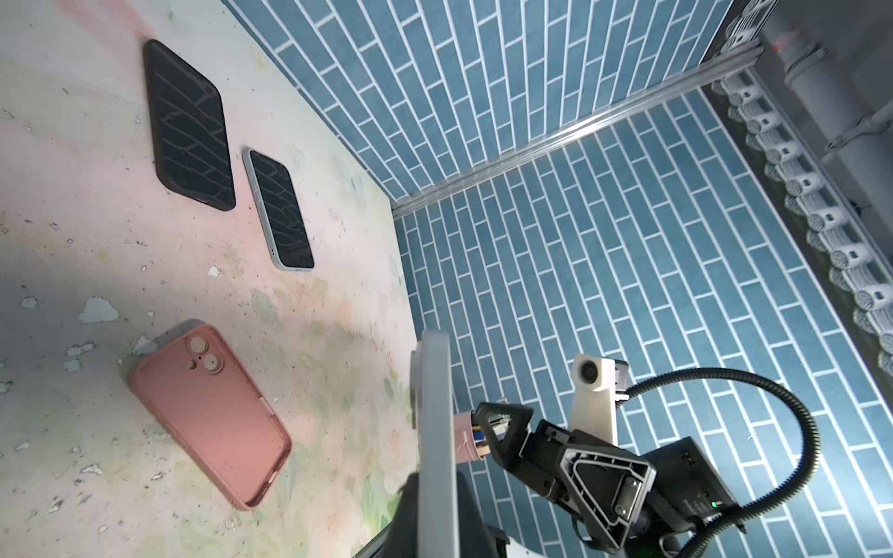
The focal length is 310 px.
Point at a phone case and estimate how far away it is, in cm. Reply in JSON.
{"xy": [190, 382], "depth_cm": 25.9}
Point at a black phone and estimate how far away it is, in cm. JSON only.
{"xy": [193, 169], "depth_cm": 30.8}
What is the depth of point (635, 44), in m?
0.645
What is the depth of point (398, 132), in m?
0.713
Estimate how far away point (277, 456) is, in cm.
31.9
